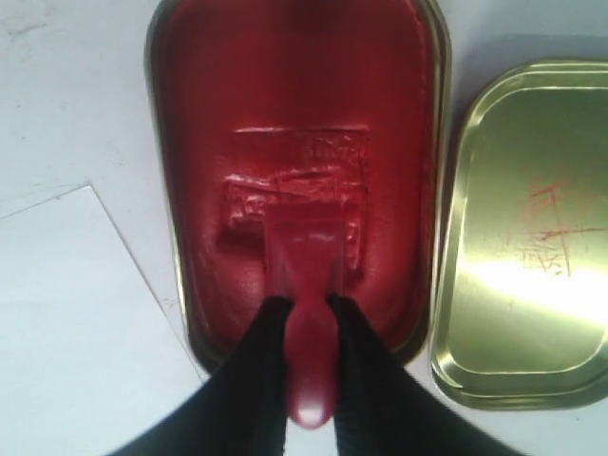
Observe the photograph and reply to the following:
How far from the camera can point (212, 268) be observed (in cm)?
15.9

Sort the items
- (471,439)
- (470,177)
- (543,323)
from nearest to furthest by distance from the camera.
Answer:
(471,439) < (470,177) < (543,323)

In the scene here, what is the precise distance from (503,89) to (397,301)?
80 mm

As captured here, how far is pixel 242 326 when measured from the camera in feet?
0.544

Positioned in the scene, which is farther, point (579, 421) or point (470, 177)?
point (579, 421)

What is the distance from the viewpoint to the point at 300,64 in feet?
0.457

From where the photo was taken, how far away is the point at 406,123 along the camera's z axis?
0.147 m

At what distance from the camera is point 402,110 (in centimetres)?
14.6

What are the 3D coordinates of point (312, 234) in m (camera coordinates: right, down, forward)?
(0.002, 0.006, 0.108)

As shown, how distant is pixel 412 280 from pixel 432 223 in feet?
0.070

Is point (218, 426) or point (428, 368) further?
point (428, 368)

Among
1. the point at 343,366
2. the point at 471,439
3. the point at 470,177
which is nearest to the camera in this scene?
the point at 471,439

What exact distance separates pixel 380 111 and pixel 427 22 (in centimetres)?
2.9

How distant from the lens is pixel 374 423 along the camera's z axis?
66 millimetres

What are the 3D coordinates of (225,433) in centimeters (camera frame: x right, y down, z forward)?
(-1.0, 3.0, 6.3)

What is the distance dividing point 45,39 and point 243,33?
0.204ft

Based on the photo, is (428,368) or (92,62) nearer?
(92,62)

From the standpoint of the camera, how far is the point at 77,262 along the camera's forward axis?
0.551 ft

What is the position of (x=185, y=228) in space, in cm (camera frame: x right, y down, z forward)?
(-3.9, 0.7, 15.4)

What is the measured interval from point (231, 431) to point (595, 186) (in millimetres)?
162

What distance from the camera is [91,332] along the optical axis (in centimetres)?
17.7

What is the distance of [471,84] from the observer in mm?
156
